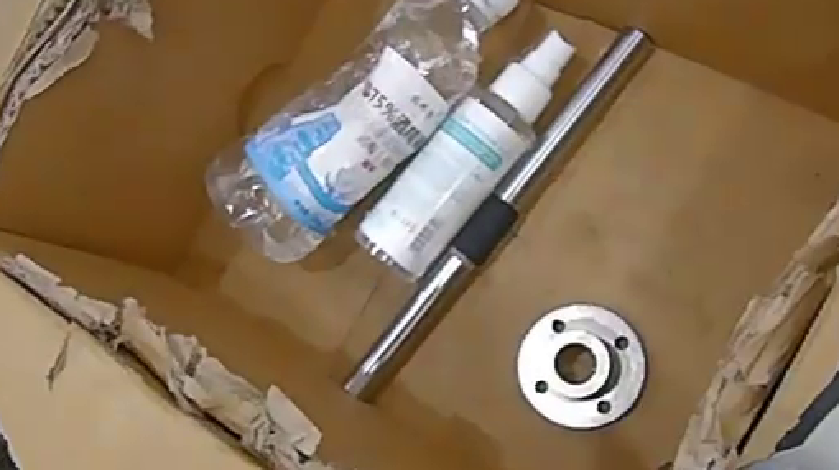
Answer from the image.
1. What's the actual width across the round metal flange @ 579,359?
a: 0.058 metres
b: 0.037 metres
c: 0.023 metres
a
